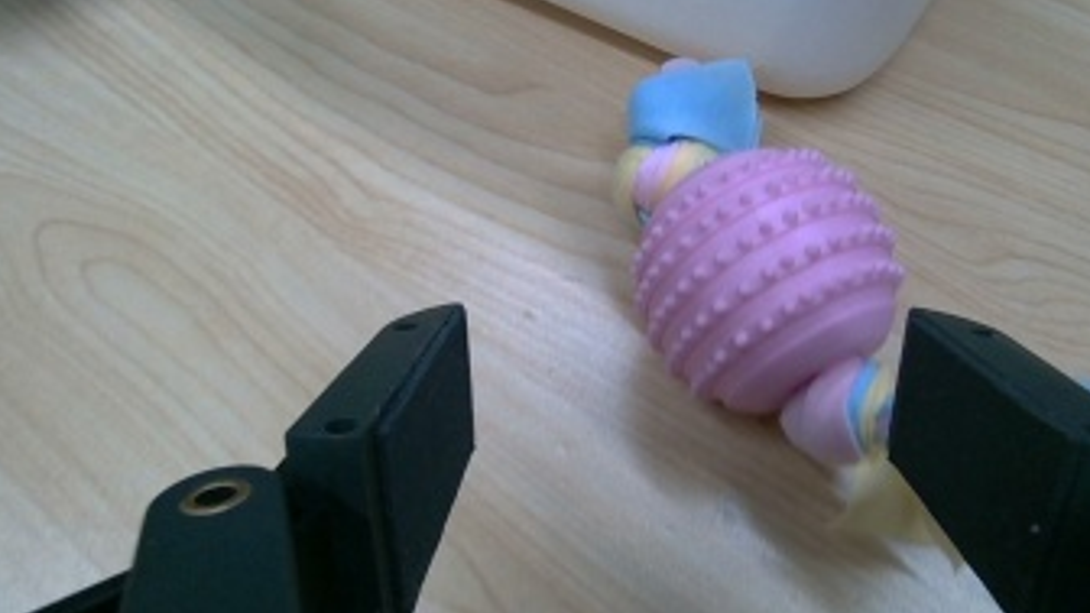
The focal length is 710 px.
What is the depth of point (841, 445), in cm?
13.7
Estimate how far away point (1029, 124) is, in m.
0.226
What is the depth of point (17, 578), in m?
0.150
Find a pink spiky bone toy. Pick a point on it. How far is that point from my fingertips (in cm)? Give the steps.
Where the fingertips would meet: pixel (680, 371), depth ≈ 11.2 cm
Pink spiky bone toy: pixel (767, 267), depth ≈ 13.0 cm
Forward = object depth − fingertip depth = 13.0 − 11.2 = 1.8 cm
Right of the fingertips ≈ 1.7 cm
Down from the fingertips ≈ -1.8 cm
Total distance = √(forward² + right² + down²) = √(1.8² + 1.7² + (-1.8)²) = 3.1 cm
